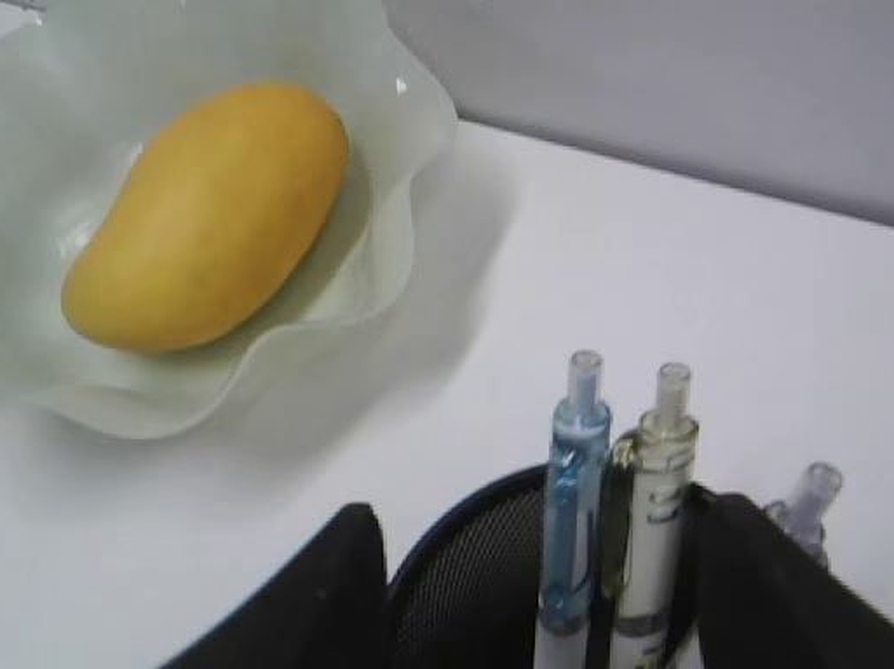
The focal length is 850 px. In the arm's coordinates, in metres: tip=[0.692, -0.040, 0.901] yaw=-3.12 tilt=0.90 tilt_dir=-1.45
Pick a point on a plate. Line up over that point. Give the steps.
Plate: pixel (401, 166)
Spot straight below the gripper: (577, 640)
Offset right in the picture ~ -0.062 m
Offset up in the picture ~ 0.177 m
Picture right, in the arm's axes = (cos(yaw), sin(yaw)) = (cos(-3.12), sin(-3.12)) = (-1.000, -0.022)
Picture up, in the arm's axes = (-sin(yaw), cos(yaw)) = (0.022, -1.000)
Move = offset right * picture right + offset up * picture up = -0.062 * (-1.000, -0.022) + 0.177 * (0.022, -1.000) = (0.066, -0.176) m
Target = tip + move = (0.692, -0.040) + (0.066, -0.176) = (0.758, -0.216) m
Distance to move = sqrt(0.066**2 + (-0.176)**2) = 0.188 m
Lined up to begin with (within 0.02 m)? 0.188 >= 0.02, so no
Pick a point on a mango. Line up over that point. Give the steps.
Mango: pixel (204, 216)
Spot straight below the gripper: (577, 640)
Offset right in the picture ~ -0.120 m
Offset up in the picture ~ 0.145 m
Picture right, in the arm's axes = (cos(yaw), sin(yaw)) = (cos(-3.12), sin(-3.12)) = (-1.000, -0.022)
Picture up, in the arm's axes = (-sin(yaw), cos(yaw)) = (0.022, -1.000)
Move = offset right * picture right + offset up * picture up = -0.120 * (-1.000, -0.022) + 0.145 * (0.022, -1.000) = (0.123, -0.142) m
Target = tip + move = (0.692, -0.040) + (0.123, -0.142) = (0.815, -0.182) m
Distance to move = sqrt(0.123**2 + (-0.142)**2) = 0.188 m
Lined up to begin with (within 0.02 m)? 0.188 >= 0.02, so no
